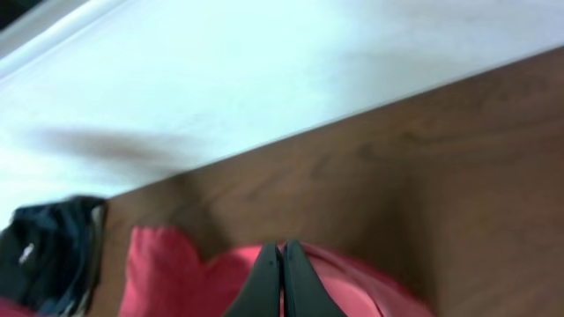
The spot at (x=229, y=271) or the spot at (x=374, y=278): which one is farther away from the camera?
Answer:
spot at (x=229, y=271)
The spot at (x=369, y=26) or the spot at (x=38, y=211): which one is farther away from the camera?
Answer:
spot at (x=38, y=211)
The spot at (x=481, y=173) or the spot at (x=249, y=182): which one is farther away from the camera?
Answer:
spot at (x=249, y=182)
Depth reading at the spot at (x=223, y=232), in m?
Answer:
0.546
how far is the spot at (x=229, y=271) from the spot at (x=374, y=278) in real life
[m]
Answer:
0.248
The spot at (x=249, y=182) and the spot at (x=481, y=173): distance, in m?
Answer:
0.383
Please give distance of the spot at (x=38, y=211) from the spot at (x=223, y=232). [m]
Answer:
0.474
